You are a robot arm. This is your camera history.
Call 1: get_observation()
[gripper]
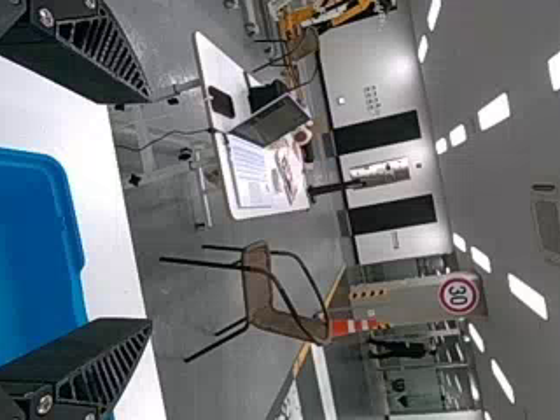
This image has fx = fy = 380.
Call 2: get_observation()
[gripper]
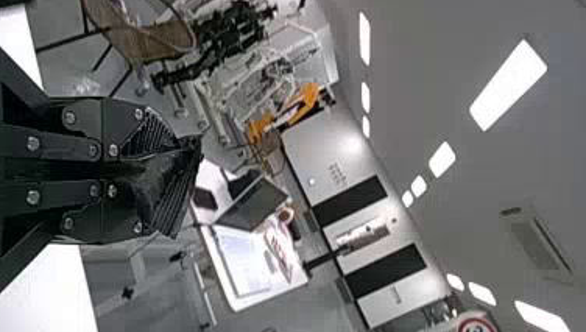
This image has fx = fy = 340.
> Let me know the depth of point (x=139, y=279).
Approx. 1.1 m
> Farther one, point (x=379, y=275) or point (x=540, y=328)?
Point (x=379, y=275)
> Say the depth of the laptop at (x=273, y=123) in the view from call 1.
Approx. 1.3 m
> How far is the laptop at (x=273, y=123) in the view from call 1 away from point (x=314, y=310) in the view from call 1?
Approx. 4.2 m
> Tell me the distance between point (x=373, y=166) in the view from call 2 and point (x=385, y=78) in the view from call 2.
Approx. 3.3 m
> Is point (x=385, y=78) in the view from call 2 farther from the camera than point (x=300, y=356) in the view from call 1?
Yes
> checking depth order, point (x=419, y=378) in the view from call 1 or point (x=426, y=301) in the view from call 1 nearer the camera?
Point (x=426, y=301) in the view from call 1
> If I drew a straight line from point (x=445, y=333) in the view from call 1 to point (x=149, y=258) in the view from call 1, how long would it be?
Approx. 9.4 m
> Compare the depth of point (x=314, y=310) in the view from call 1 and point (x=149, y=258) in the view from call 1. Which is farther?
Point (x=314, y=310) in the view from call 1
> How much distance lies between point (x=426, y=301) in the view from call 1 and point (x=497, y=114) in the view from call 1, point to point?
Approx. 4.2 m
